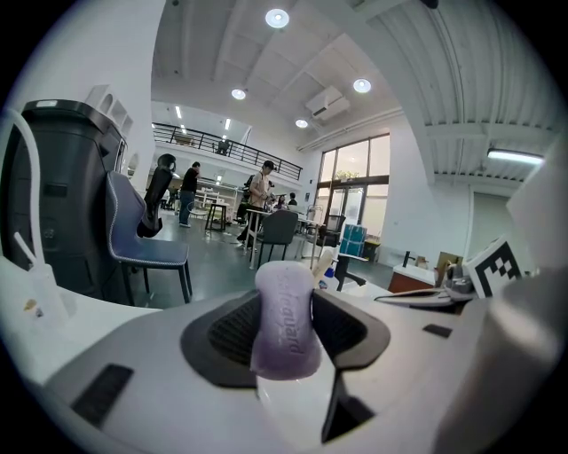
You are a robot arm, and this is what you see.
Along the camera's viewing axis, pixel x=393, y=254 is 3.0 m out.
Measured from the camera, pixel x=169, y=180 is 1.1 m away.
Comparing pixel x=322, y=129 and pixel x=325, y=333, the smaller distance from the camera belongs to pixel x=325, y=333.
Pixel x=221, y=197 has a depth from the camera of 4.8 m.
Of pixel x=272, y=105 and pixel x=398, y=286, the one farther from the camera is pixel x=272, y=105.
